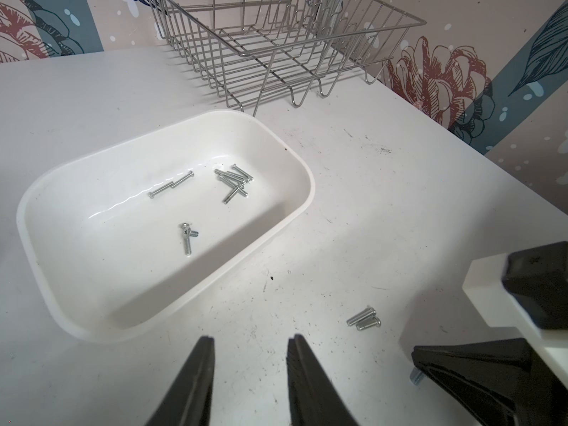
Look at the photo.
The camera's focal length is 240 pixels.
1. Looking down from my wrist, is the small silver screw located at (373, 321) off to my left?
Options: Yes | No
No
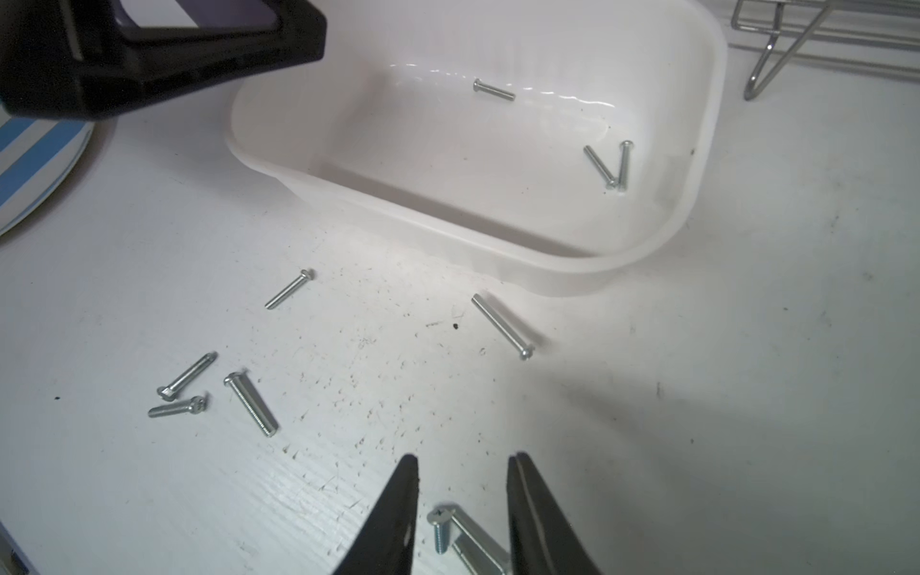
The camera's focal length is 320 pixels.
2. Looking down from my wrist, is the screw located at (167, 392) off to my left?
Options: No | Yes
Yes
